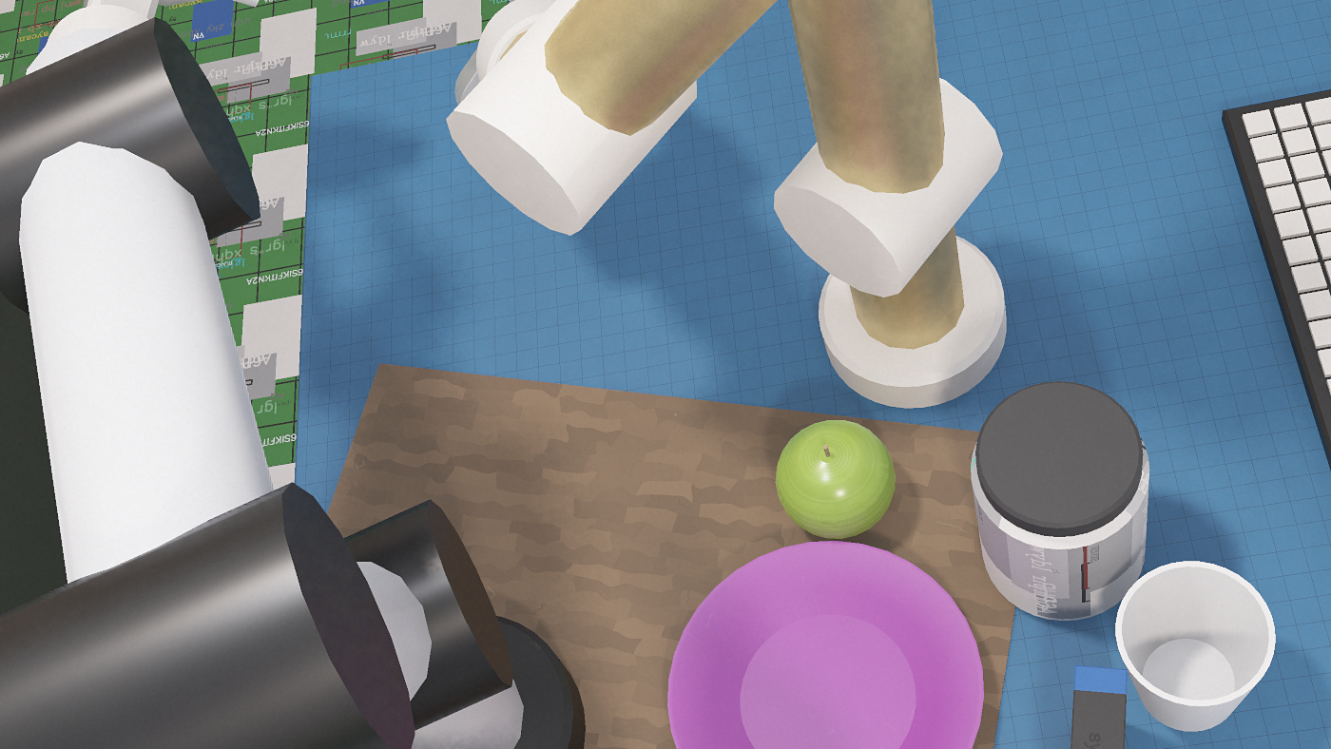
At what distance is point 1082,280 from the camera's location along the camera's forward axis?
105.5cm

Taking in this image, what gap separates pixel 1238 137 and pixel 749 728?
47.1cm

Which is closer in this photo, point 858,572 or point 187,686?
point 187,686

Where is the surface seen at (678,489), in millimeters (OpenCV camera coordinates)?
(8, 70, 1044)

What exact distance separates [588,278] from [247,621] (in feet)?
2.032

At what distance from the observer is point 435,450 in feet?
3.592

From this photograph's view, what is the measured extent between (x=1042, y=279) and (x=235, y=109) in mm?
1591

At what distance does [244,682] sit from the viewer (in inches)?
21.07

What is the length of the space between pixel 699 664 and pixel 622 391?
0.197 m

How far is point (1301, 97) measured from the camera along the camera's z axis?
106.8 cm

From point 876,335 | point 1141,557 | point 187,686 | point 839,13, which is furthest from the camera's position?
point 876,335

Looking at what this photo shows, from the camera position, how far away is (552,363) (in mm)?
1109

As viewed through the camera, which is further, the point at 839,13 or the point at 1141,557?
the point at 1141,557

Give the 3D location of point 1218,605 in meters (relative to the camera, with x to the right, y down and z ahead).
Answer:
(0.286, 0.120, 0.894)

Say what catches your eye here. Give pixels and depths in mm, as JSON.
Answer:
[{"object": "cup", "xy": [1194, 643], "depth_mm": 929}]

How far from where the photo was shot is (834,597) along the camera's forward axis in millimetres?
981

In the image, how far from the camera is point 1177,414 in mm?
999

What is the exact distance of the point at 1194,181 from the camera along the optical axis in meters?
1.072
